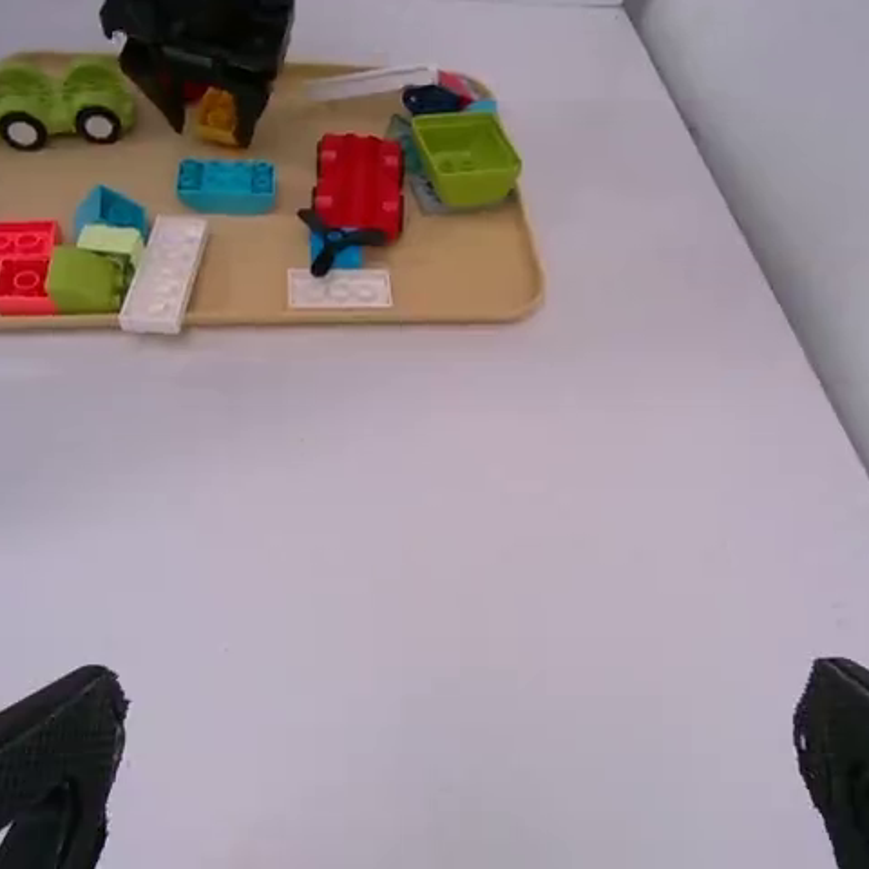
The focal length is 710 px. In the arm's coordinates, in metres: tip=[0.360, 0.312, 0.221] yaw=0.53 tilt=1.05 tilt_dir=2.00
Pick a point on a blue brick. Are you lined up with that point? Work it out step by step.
Blue brick: pixel (111, 209)
Going straight down, the gripper lands at: (375, 846)
Offset right in the image ≈ -0.188 m
Offset up in the image ≈ 0.344 m
Image right, in the arm's axes = (cos(yaw), sin(yaw)) = (cos(0.53), sin(0.53)) = (0.863, 0.506)
Image up, in the arm's axes = (-sin(yaw), cos(yaw)) = (-0.506, 0.863)
Move = offset right × image right + offset up × image up = -0.188 × (0.863, 0.506) + 0.344 × (-0.506, 0.863) = (-0.336, 0.202) m
Goal = tip + move = (0.360, 0.312) + (-0.336, 0.202) = (0.024, 0.514) m
Distance to move = √((-0.336)² + 0.202²) = 0.392 m
Lined up (within 0.02 m)? 0.392 ≥ 0.02, so no
